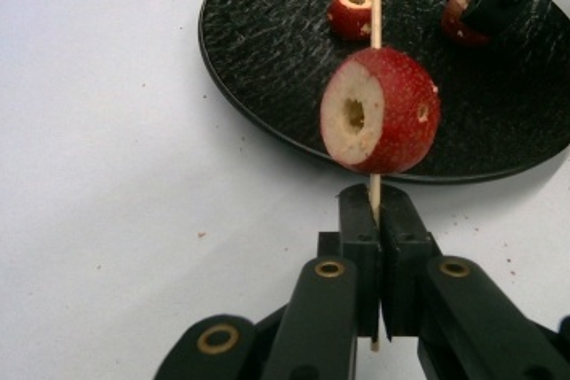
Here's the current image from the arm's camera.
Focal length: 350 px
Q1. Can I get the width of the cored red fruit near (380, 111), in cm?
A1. 2.9

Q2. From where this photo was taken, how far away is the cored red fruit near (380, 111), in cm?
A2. 7.4

